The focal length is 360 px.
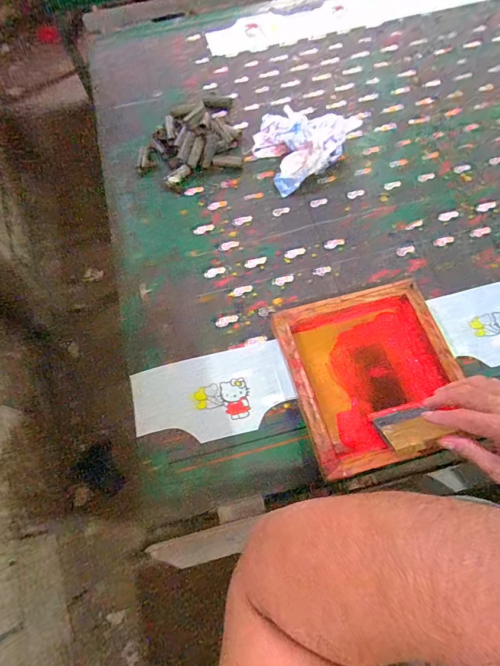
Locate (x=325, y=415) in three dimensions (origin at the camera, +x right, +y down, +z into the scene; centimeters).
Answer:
(11.4, 12.5, 54.6)

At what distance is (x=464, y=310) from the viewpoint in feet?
1.95

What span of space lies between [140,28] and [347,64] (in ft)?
1.95

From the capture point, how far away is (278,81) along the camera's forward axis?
2.860ft

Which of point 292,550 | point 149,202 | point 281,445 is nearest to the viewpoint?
point 292,550

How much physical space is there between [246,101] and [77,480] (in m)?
1.39

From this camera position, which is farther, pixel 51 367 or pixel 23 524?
pixel 51 367

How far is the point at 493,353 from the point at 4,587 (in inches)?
49.39

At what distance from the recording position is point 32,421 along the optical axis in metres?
1.30

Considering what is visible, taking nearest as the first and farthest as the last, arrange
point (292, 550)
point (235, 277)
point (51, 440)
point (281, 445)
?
point (292, 550)
point (281, 445)
point (235, 277)
point (51, 440)

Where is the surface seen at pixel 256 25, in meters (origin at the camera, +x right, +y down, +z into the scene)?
(0.018, -0.820, 0.961)

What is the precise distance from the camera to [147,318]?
64.3 centimetres

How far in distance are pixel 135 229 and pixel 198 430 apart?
16.31 inches

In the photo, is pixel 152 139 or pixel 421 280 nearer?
pixel 421 280

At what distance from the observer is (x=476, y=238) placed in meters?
0.67

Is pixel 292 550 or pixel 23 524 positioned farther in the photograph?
pixel 23 524

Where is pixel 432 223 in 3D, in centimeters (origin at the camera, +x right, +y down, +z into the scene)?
(34.3, -20.6, 67.8)

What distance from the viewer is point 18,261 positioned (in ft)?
5.62

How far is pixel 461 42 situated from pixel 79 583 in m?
1.94

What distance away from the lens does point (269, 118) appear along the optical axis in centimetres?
78.3

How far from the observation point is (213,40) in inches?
37.81

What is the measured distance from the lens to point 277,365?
582 millimetres

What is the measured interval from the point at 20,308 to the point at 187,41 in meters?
1.11
